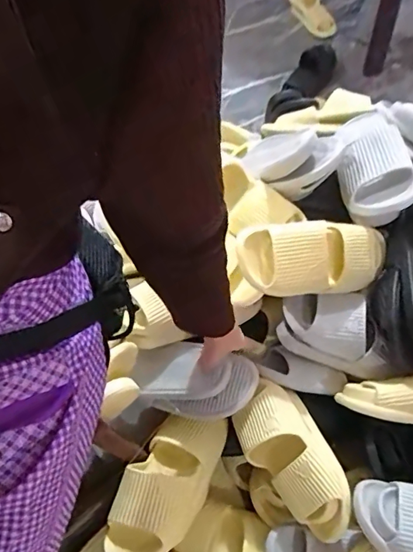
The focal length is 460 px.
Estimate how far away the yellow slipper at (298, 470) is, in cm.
69.6
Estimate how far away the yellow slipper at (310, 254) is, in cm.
69.4
